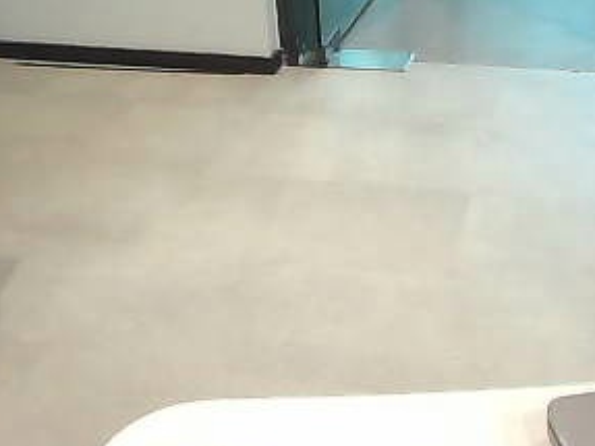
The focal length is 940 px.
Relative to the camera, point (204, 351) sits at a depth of 1.59 m.
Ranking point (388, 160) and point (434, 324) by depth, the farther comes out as point (388, 160).
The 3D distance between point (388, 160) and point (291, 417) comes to 1.68 m.
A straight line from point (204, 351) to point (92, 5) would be 1.44 m long.
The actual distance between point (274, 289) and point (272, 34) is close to 1.06 m.
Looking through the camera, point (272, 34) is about 2.56 m away.
